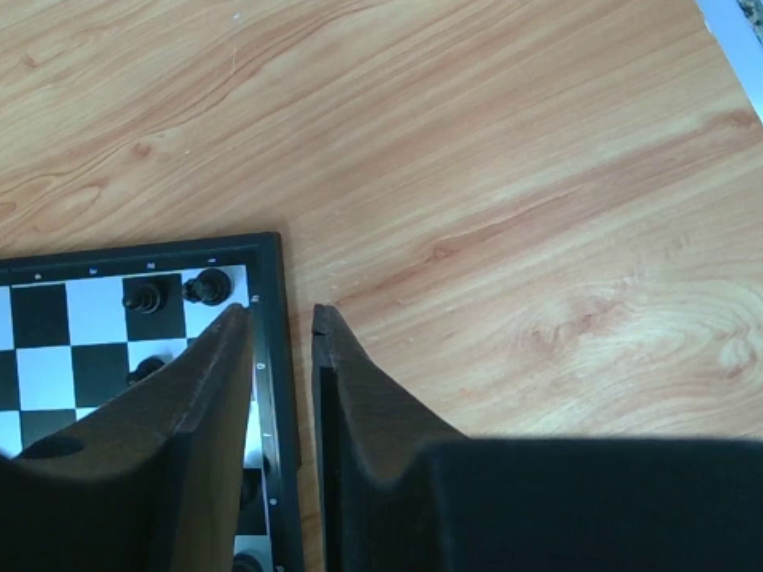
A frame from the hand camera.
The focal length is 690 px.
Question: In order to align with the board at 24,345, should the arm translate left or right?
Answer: left

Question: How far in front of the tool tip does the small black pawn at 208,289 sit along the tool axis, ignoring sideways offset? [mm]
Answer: about 104 millimeters

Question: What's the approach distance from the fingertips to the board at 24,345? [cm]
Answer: about 10.0 centimeters

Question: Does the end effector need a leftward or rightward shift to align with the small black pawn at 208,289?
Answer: left

